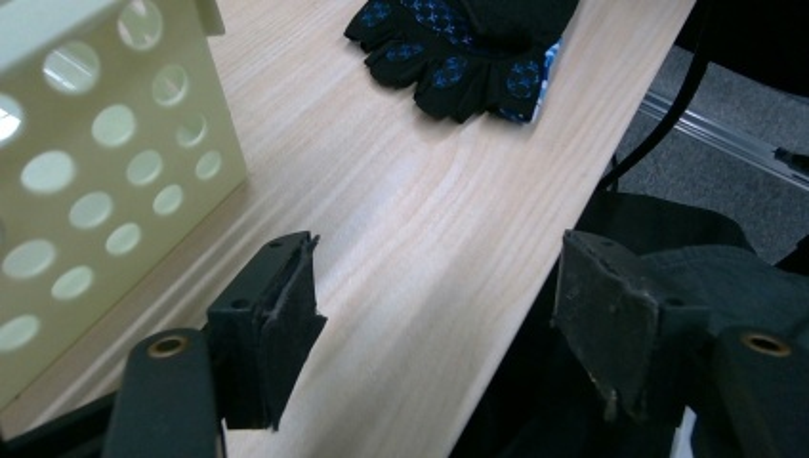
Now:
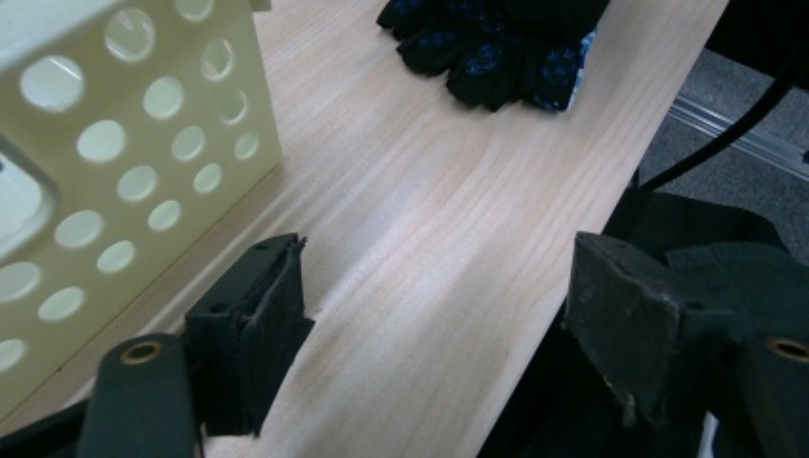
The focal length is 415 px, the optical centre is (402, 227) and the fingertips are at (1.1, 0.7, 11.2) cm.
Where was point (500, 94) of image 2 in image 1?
[466, 106]
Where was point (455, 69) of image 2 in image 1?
[421, 82]
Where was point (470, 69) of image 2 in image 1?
[436, 82]
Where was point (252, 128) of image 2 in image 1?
[213, 148]
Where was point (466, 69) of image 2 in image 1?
[432, 82]
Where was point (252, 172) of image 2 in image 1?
[216, 191]
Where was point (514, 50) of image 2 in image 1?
[479, 62]
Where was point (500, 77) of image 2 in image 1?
[466, 89]
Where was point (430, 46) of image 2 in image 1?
[397, 59]
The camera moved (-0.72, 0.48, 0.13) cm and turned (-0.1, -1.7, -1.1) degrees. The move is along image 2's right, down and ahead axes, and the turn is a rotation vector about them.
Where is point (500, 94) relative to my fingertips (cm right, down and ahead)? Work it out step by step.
Match in image 1: (466, 106)
Lens distortion: small
Corrected for the turn = (466, 106) rotated by (0.1, 1.7, 1.1) degrees = (481, 106)
Disparity in x = 481 - 500 = -19 px
Pixels from centre = 481 - 402 = 79 px
Depth = (focal length * move right - pixels from centre * move ahead) / disparity = (415 * (-0.72) - 79 * 0.13) / (-19) = (-298.8 - 10.27) / (-19) = -309.07 / (-19) = 16.3 cm
Right of the camera = (x - centre x) * depth / focal length = (500 - 402) * 16.3 / 415 = 3.8 cm
Down from the camera = (y - centre y) * depth / focal length = (94 - 227) * 16.3 / 415 = -5.2 cm
Offset = (right, down, depth) - fingertips = (3.8, -5.2, 16.3) - (1.1, 0.7, 11.2) = (2.7, -5.9, 5.1) cm
If I closed now, would that point be between the fingertips? no
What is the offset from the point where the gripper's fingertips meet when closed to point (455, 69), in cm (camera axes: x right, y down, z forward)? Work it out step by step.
Match in image 1: (421, 82)
Lens distortion: small
Corrected for the turn = (421, 82) rotated by (0.1, 1.7, 1.1) degrees = (436, 81)
Disparity in x = 436 - 455 = -19 px
Pixels from centre = 436 - 402 = 34 px
Depth = (focal length * move right - pixels from centre * move ahead) / disparity = (415 * (-0.72) - 34 * 0.13) / (-19) = (-298.8 - 4.42) / (-19) = -303.22 / (-19) = 16.0 cm
Right of the camera = (x - centre x) * depth / focal length = (455 - 402) * 16.0 / 415 = 2.0 cm
Down from the camera = (y - centre y) * depth / focal length = (69 - 227) * 16.0 / 415 = -6.1 cm
Offset = (right, down, depth) - fingertips = (2.0, -6.1, 16.0) - (1.1, 0.7, 11.2) = (0.9, -6.8, 4.8) cm
If I closed now, would that point be between the fingertips? no
